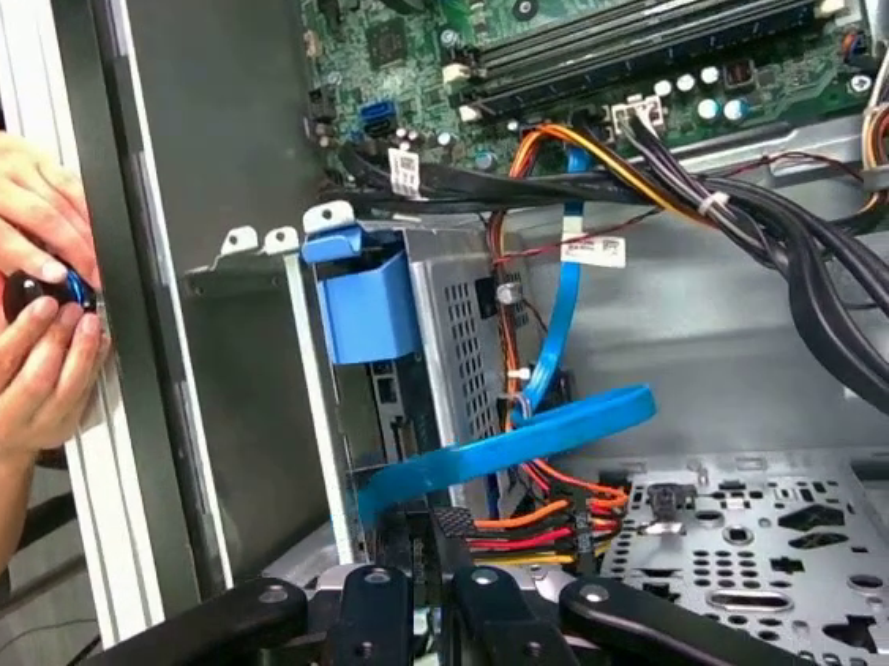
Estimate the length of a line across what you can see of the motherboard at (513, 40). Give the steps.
Actual size: about 25.4 cm
Edge pixels: (305, 40), (870, 40)
Size in the image = 870 - 305 = 565 px
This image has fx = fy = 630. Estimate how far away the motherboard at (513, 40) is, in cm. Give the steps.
Distance = focal length * actual size / size in the image = 630 * 25.4 / 565 = 28.3 cm
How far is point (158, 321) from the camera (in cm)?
20.6
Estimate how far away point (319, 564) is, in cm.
22.8
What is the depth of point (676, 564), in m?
0.22
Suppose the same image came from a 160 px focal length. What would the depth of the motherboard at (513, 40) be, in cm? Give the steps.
Distance = focal length * actual size / size in the image = 160 * 25.4 / 565 = 7.2 cm
